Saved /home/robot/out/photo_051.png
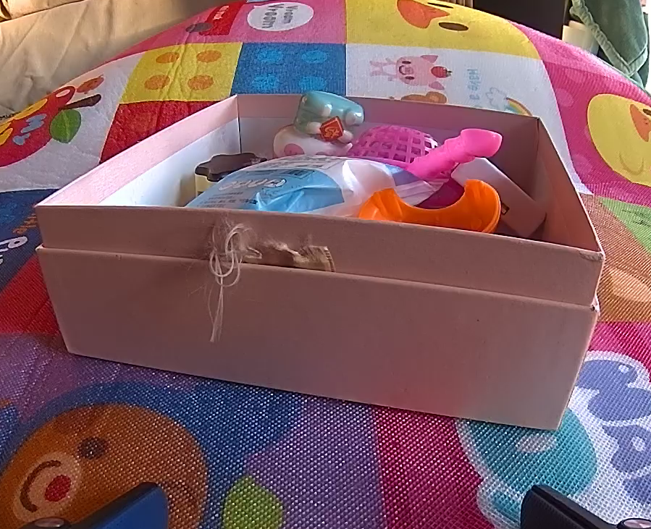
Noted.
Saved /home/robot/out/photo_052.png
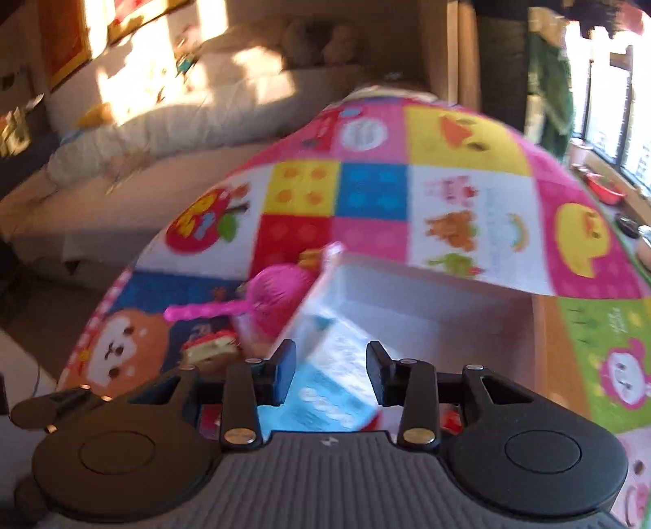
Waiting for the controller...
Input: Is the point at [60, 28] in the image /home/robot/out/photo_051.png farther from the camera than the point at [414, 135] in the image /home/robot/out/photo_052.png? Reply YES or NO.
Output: YES.
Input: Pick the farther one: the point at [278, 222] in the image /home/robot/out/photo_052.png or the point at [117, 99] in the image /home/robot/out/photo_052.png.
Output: The point at [117, 99] in the image /home/robot/out/photo_052.png.
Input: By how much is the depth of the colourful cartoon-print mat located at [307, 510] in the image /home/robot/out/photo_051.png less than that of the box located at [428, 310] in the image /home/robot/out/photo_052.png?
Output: 146 millimetres.
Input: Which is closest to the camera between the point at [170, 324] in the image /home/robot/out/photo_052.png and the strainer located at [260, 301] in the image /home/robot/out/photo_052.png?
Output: The strainer located at [260, 301] in the image /home/robot/out/photo_052.png.
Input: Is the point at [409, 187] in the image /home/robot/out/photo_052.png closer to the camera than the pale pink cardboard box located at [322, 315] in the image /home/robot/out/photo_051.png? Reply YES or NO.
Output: NO.
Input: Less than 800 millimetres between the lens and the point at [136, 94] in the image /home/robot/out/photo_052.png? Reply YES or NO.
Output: NO.
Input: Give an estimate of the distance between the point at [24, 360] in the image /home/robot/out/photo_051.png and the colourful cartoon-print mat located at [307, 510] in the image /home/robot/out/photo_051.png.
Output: Approx. 146 millimetres.
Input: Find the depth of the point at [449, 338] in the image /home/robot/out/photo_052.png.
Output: Approx. 280 millimetres.
